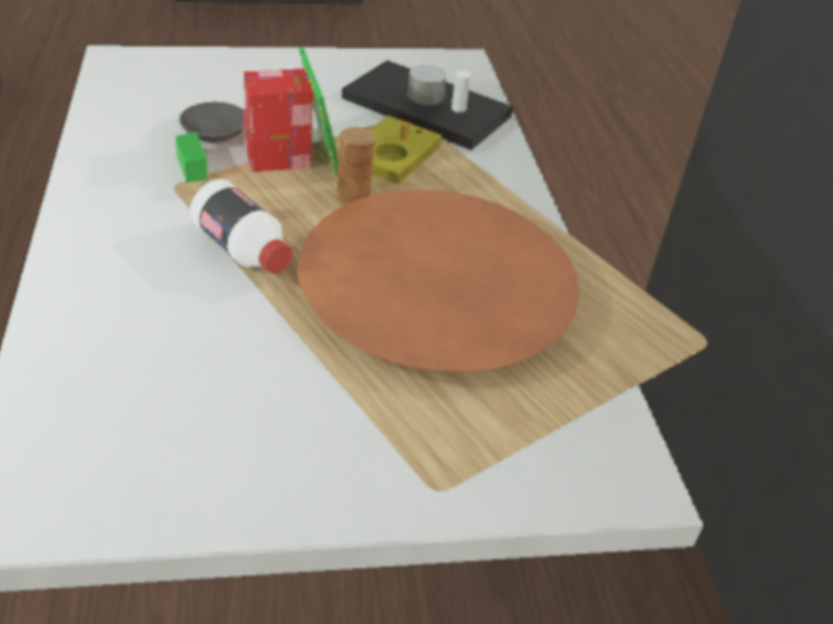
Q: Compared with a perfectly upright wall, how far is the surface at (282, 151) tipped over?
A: 0 degrees.
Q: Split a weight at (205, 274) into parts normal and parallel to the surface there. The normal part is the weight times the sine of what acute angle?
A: 90 degrees.
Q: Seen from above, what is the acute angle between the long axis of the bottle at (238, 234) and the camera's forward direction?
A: 48 degrees.
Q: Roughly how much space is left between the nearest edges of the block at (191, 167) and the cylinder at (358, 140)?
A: 14 centimeters.
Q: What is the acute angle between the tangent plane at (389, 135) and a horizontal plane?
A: 1 degree.
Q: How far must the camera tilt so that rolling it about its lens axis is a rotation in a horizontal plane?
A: 48 degrees.
